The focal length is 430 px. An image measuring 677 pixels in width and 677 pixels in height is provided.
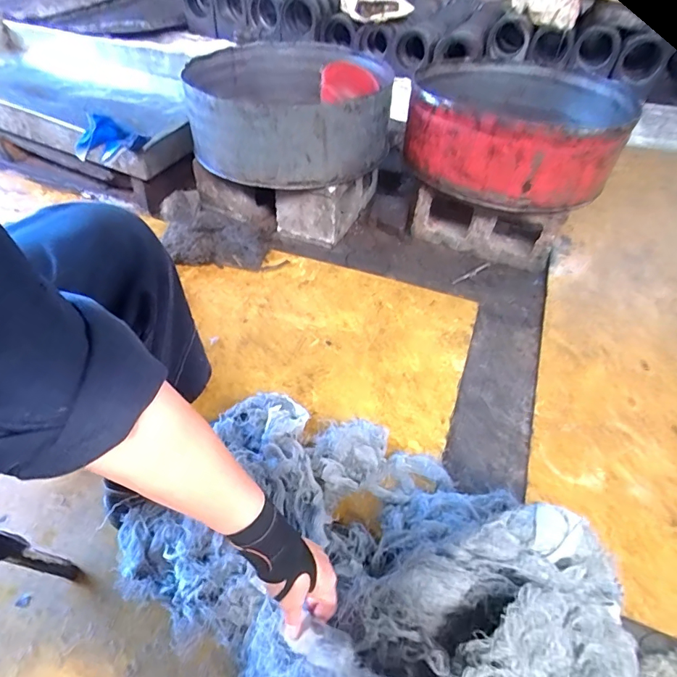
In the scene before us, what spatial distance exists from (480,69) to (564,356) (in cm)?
93.5

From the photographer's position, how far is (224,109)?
1027 mm

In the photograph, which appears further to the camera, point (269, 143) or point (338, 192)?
point (338, 192)

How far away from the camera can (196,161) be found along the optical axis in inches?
48.39

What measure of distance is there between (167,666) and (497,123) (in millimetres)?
1133

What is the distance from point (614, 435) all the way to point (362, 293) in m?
0.615

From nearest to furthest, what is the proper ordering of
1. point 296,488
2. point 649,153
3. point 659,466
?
point 296,488 → point 659,466 → point 649,153

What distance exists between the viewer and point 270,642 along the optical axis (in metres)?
0.531

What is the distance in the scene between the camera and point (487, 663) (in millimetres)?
448

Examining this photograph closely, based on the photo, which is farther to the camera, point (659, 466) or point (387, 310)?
point (387, 310)

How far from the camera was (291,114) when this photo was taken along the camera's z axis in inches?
39.77

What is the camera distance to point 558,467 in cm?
76.5

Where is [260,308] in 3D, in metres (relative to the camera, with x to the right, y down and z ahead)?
(-0.191, -0.074, 1.059)

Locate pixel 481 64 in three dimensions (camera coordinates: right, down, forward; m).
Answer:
(0.439, -0.840, 1.324)

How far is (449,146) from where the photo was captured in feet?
3.475

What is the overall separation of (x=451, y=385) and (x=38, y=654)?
77.8 cm

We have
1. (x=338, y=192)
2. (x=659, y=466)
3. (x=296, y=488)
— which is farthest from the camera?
(x=338, y=192)

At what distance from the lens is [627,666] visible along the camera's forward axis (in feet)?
1.754

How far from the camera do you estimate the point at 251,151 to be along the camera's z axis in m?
1.062

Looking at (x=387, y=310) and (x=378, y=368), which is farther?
(x=387, y=310)

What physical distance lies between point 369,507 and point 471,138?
2.725ft

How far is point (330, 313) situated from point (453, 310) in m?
0.300

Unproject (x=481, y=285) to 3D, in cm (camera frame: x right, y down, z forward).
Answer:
(37.8, -14.1, 114.2)
